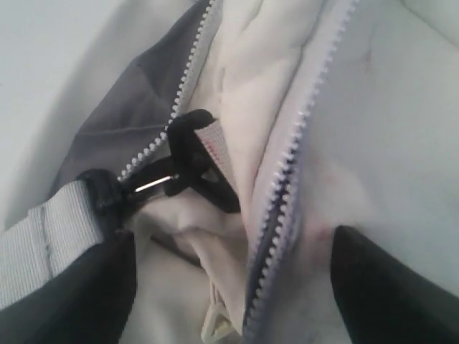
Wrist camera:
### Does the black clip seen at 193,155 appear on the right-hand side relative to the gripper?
no

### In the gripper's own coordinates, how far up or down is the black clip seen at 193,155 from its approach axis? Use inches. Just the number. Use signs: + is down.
-1.0

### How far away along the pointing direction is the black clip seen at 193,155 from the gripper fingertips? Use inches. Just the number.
0.9

